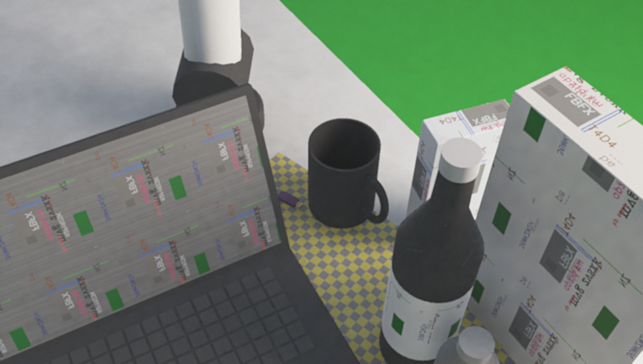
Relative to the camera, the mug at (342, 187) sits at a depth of 30.5 inches.
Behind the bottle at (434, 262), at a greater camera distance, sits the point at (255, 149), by 6.6 inches.
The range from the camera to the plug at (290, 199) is 33.6 inches.
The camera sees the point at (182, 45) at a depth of 41.3 inches.
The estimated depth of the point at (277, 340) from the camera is 28.6 inches.
